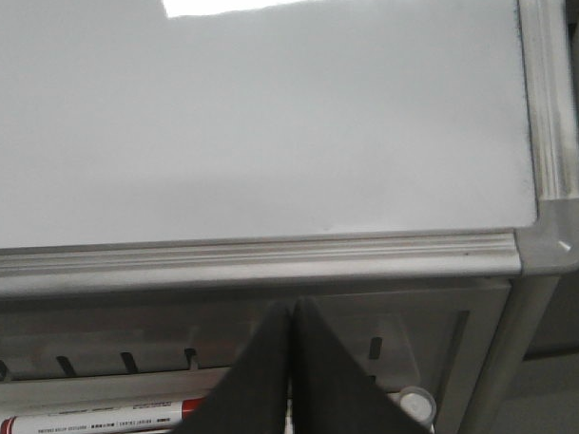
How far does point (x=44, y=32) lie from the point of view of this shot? 19.6 centimeters
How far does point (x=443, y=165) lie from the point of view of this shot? 19.5 centimeters
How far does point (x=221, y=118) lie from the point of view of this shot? 19.4 centimeters
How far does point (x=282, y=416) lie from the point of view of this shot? 6.9 centimeters
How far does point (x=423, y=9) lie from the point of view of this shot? 19.8 centimeters
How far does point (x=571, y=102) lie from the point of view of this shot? 19.4 centimeters
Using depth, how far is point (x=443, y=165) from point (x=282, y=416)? 15.1 centimeters
